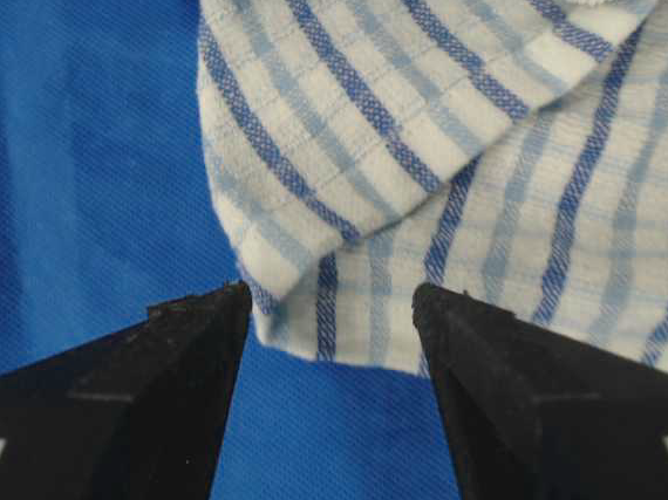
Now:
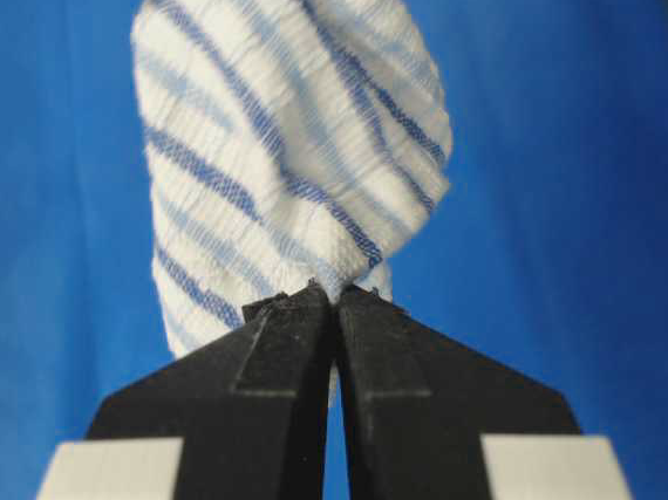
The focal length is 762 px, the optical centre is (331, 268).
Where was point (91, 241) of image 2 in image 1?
out of view
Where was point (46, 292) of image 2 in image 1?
out of view
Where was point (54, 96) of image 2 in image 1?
out of view
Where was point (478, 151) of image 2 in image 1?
out of view
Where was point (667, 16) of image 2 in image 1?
out of view
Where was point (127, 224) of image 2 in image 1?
out of view
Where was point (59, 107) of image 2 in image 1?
out of view
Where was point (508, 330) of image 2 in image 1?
out of view
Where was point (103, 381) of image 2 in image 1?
[20, 107]
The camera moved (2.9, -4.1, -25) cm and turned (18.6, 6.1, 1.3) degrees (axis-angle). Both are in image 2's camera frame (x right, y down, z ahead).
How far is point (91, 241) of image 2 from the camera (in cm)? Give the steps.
In image 1: out of view, so can't triangulate
Depth by eye ≈ 47.6 cm
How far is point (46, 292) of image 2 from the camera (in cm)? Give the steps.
In image 1: out of view, so can't triangulate
Depth by eye ≈ 46.2 cm
